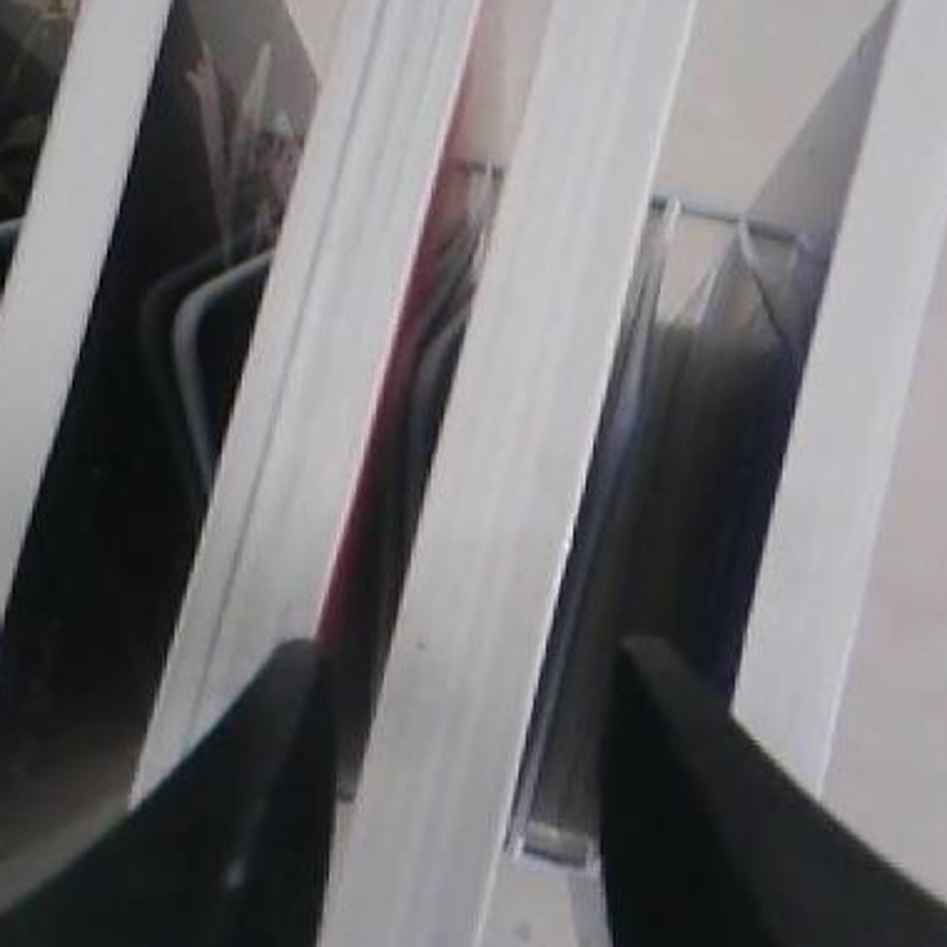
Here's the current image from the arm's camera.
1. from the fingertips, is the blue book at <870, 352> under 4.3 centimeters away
nope
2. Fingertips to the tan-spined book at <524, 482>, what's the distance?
I estimate 3.3 centimeters.
